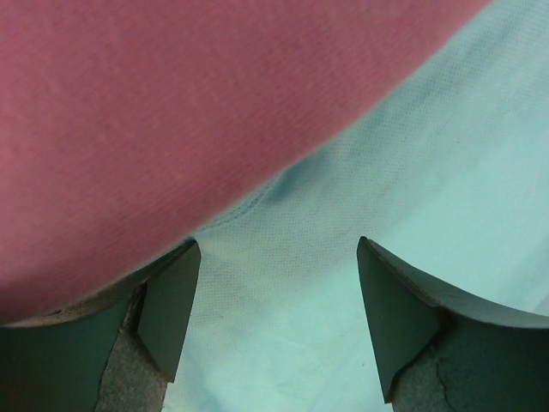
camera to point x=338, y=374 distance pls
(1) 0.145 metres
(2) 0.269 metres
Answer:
2
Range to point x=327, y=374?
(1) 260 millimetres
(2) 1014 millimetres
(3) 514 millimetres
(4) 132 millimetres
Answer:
1
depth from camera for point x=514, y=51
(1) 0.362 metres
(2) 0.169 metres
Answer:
2
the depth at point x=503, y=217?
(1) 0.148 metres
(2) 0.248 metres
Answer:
2
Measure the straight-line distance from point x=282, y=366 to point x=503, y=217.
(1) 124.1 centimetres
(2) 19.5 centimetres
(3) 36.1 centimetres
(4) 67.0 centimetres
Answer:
2
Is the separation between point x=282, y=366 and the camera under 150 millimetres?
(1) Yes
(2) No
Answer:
2
